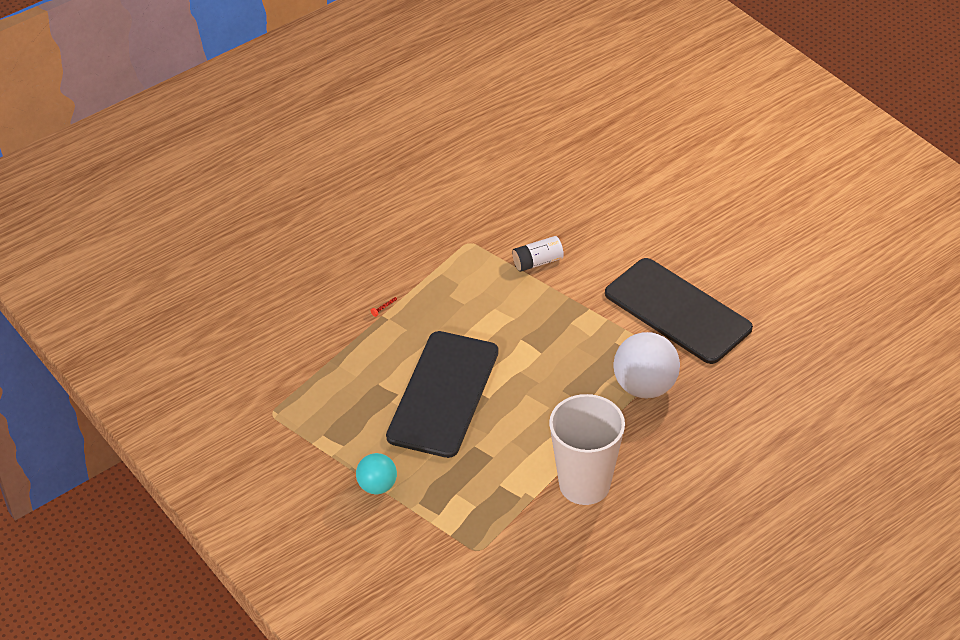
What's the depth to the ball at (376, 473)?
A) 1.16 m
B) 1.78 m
B
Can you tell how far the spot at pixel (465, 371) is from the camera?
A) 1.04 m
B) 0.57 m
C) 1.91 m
C
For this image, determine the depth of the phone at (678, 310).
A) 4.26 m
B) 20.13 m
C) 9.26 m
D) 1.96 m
D
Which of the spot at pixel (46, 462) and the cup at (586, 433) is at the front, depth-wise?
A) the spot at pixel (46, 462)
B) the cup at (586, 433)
B
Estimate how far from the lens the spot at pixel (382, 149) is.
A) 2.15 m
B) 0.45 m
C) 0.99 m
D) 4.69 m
A
